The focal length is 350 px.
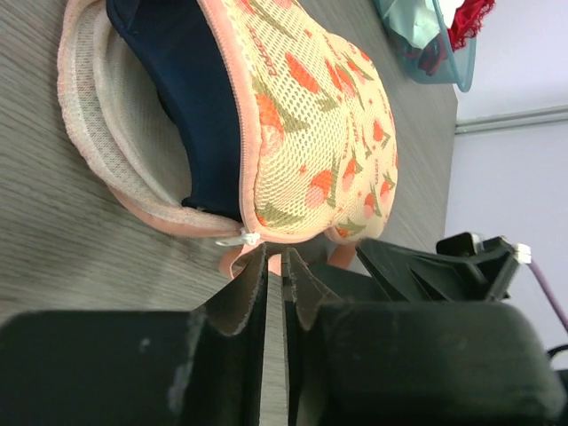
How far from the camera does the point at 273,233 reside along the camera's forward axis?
0.505 ft

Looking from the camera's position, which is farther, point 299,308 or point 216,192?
point 216,192

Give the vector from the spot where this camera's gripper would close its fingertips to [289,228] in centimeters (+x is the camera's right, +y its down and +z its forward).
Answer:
(0.6, -1.2, 0.8)

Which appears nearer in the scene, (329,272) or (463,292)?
(463,292)

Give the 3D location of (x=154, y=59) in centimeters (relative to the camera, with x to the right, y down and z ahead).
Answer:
(-5.1, -6.1, 13.6)

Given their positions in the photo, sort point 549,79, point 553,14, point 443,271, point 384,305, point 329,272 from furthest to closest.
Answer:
point 549,79 > point 553,14 > point 329,272 > point 443,271 > point 384,305

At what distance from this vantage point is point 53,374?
0.030 metres

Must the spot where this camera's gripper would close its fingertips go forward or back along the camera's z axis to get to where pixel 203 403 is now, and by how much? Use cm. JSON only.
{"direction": "back", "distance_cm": 10.7}

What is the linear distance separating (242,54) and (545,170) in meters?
0.857

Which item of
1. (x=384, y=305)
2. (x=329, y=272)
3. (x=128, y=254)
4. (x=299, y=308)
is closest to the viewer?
(x=384, y=305)

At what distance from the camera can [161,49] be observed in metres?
0.135

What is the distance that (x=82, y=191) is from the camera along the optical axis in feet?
0.535

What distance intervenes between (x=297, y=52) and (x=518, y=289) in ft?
2.407

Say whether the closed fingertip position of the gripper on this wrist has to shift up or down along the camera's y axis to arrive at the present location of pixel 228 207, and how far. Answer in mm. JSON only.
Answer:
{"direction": "up", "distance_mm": 21}

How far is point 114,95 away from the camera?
14.9 cm

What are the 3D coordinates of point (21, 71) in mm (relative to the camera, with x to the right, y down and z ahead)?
(-110, -60, 144)

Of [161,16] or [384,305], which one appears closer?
[384,305]

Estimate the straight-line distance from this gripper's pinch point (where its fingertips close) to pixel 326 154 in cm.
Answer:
5.1

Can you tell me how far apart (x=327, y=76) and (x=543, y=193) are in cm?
76.6

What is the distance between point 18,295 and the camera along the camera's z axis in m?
0.143

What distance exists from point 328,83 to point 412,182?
41.6cm

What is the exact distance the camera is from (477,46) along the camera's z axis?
67.1 centimetres

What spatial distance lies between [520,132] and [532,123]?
0.029 meters

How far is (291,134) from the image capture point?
0.136 m

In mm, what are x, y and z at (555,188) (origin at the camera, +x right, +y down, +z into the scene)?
(565, -55, 720)

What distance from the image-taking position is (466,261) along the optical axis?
9.11 inches

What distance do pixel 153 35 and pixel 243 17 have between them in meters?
0.037
